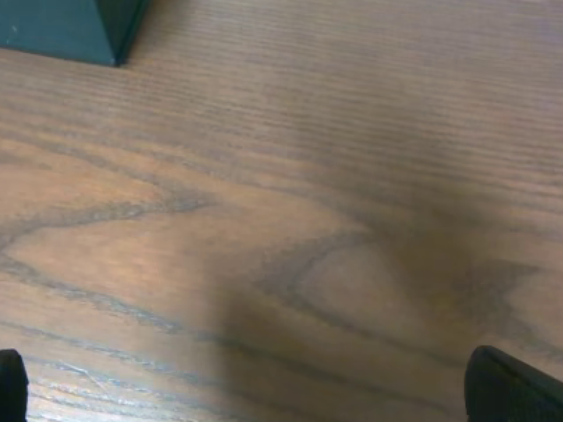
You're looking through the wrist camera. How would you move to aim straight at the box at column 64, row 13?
left by 8.8 centimeters / up by 7.1 centimeters
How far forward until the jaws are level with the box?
approximately 17.6 centimeters
